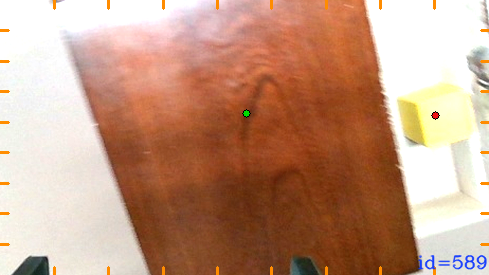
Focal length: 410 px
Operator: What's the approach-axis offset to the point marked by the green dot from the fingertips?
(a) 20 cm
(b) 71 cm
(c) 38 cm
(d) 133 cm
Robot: (a) 20 cm
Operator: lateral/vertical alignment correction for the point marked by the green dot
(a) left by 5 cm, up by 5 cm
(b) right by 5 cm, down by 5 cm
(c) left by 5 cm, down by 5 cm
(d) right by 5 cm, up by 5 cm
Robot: (d) right by 5 cm, up by 5 cm
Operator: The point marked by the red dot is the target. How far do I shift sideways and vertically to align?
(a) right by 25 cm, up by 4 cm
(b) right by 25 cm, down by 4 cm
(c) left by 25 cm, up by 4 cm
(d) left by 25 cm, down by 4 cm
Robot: (a) right by 25 cm, up by 4 cm
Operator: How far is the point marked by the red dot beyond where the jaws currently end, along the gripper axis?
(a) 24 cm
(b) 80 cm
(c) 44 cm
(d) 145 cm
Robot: (a) 24 cm
